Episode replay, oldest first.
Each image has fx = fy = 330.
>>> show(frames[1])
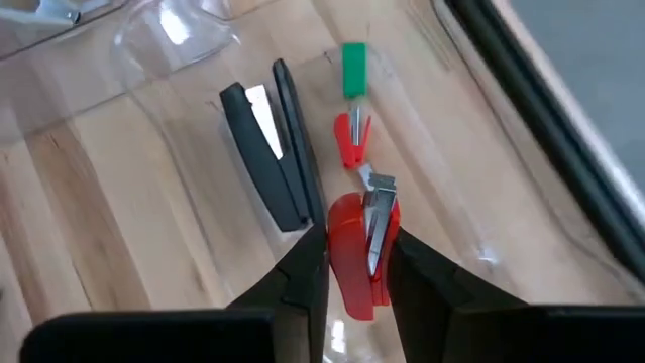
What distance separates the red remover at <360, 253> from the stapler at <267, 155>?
approximately 5.7 inches
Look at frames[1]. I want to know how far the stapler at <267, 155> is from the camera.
approximately 8.8 inches
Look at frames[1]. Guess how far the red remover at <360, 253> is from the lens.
approximately 3.7 inches
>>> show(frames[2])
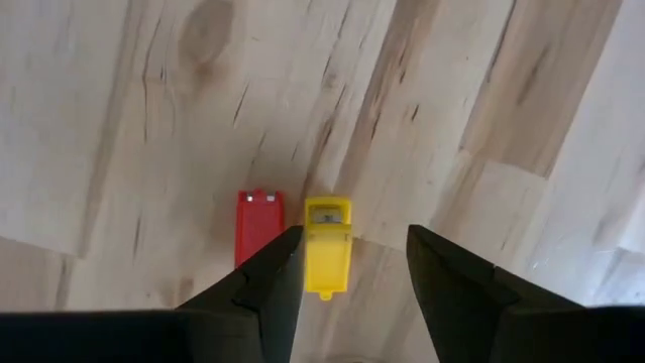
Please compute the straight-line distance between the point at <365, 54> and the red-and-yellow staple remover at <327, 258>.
approximately 3.1 inches
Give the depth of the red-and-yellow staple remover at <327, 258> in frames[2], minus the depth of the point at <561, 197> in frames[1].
-4.9 inches
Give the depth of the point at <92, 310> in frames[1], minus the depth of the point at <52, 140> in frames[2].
5.0 inches
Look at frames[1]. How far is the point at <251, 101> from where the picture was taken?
approximately 9.2 inches
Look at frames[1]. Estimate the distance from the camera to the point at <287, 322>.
approximately 1.8 inches
